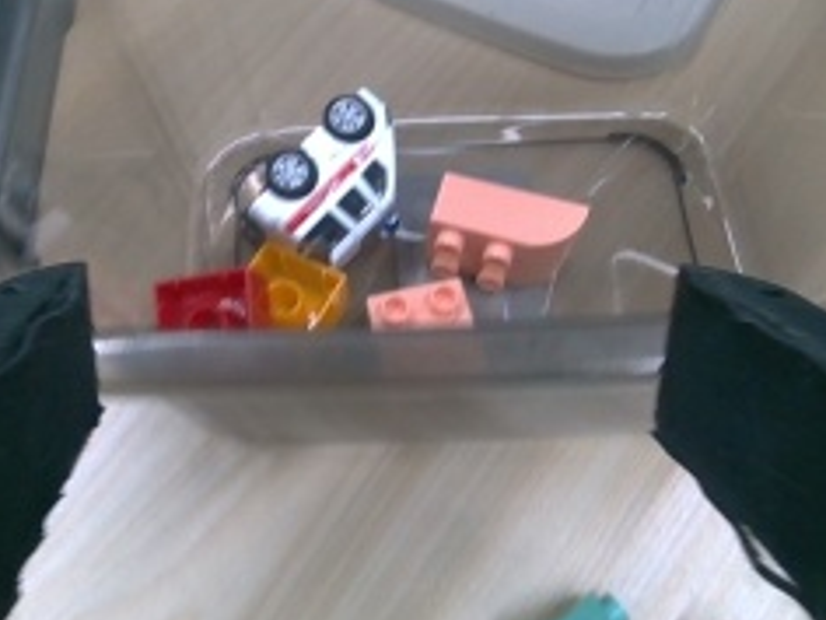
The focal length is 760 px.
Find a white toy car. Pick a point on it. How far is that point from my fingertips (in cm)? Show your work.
Where the fingertips would meet: pixel (376, 320), depth ≈ 11.4 cm
White toy car: pixel (313, 201), depth ≈ 24.7 cm
Forward = object depth − fingertip depth = 24.7 − 11.4 = 13.3 cm
Right of the fingertips ≈ -0.9 cm
Down from the fingertips ≈ -3.0 cm
Total distance = √(forward² + right² + down²) = √(13.3² + (-0.9)² + (-3.0)²) = 13.7 cm
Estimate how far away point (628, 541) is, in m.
0.234
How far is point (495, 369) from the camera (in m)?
0.130
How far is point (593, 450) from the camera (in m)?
0.246
